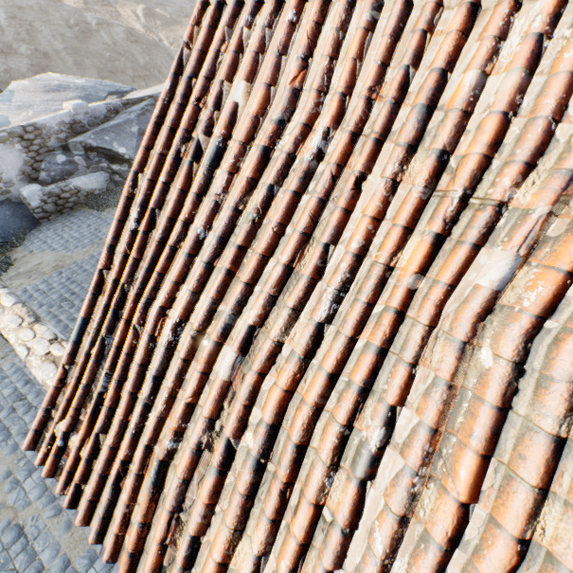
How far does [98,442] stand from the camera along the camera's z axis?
7.69ft

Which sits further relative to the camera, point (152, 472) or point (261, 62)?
point (261, 62)

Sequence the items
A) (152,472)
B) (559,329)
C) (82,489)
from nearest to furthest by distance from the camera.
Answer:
(559,329) → (152,472) → (82,489)

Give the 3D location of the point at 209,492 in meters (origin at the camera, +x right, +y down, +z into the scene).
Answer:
(-0.48, 1.28, 1.88)

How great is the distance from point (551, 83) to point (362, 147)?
2.88 feet

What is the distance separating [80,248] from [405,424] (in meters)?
11.8

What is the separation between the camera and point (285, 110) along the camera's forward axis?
6.58 feet

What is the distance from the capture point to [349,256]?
1.68m

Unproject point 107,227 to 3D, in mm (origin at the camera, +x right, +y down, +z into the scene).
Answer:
(-6611, -2162, 11341)

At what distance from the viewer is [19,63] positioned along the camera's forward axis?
31.4 meters

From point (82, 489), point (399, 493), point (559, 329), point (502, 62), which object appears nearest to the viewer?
point (559, 329)

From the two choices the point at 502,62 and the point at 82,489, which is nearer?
the point at 502,62

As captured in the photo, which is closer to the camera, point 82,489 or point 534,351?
point 534,351

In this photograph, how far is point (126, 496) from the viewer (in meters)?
2.12

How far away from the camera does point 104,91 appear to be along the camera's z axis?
18.0 m

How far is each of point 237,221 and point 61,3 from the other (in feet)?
223

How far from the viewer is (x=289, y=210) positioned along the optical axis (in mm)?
1902

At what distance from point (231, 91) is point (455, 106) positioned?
1.57 meters

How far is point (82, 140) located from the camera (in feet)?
39.9

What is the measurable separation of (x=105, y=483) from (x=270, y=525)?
1421 mm

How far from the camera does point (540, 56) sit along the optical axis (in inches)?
57.2

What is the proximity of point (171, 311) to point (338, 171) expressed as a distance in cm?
151

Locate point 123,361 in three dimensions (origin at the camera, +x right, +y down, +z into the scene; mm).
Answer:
(-1242, 572, 2321)
